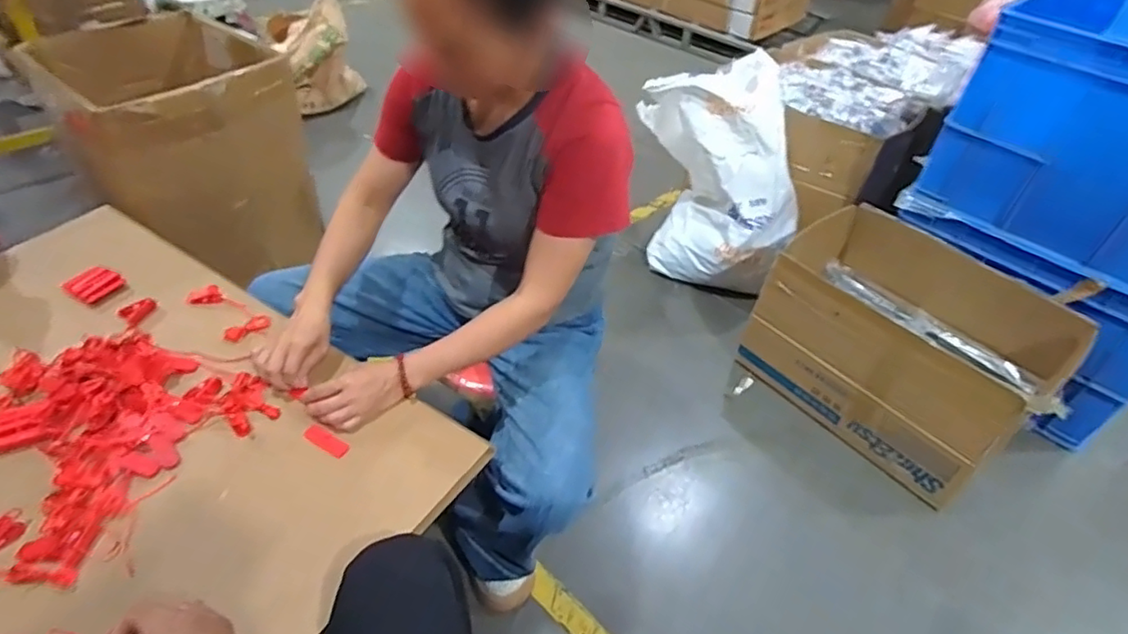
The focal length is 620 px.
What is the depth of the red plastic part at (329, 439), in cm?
76.7
